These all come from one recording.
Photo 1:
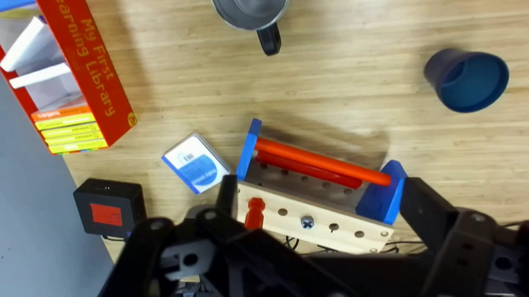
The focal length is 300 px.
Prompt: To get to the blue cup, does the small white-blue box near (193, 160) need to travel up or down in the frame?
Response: Up

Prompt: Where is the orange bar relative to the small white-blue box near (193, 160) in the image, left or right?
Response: Right

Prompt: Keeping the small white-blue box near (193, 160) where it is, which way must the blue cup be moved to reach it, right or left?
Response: Left

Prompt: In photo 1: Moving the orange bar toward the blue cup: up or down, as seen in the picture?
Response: Up

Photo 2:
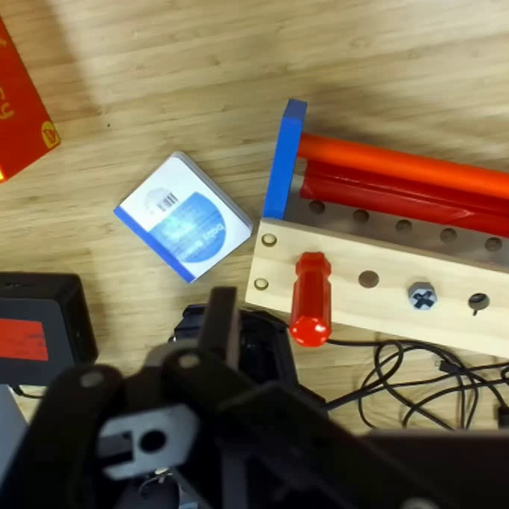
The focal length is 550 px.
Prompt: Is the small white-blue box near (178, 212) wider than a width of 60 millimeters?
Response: Yes

